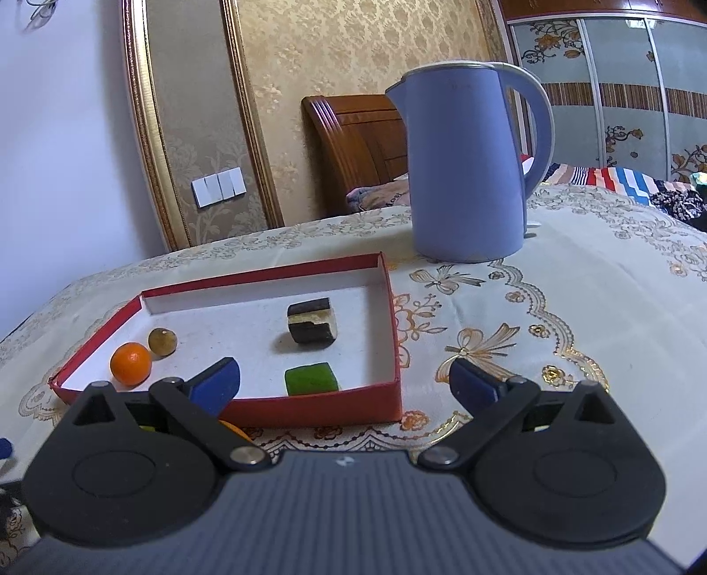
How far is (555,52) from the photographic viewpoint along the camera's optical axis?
218.8cm

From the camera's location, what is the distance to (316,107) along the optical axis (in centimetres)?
114.2

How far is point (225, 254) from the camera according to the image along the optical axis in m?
0.576

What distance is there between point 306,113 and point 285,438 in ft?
4.124

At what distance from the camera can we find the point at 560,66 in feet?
7.314

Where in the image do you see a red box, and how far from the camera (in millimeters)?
(318, 405), 174 millimeters

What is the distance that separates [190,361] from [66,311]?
0.468m

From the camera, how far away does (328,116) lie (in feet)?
3.820

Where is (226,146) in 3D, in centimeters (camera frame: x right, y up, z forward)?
(-38.4, 43.6, 97.2)

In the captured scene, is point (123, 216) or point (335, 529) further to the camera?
point (123, 216)

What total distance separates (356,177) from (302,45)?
619 mm

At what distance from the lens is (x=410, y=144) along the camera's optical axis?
1.214 feet

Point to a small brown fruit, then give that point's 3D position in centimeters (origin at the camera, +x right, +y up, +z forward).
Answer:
(162,341), at (-17.7, -6.0, 28.4)

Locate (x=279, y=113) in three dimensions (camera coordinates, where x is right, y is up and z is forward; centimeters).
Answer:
(-24.2, 62.2, 110.8)

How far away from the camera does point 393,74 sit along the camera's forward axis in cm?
144.8

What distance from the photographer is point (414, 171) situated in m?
0.381

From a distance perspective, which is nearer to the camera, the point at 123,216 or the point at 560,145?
the point at 123,216

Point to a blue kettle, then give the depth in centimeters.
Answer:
(469, 164), 32.5 centimeters

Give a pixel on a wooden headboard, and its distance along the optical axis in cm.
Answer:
(354, 146), 122.9 cm

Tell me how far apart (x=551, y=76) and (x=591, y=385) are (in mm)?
3707

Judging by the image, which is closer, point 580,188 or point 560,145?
point 580,188

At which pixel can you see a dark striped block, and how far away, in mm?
[312, 326], 255 mm
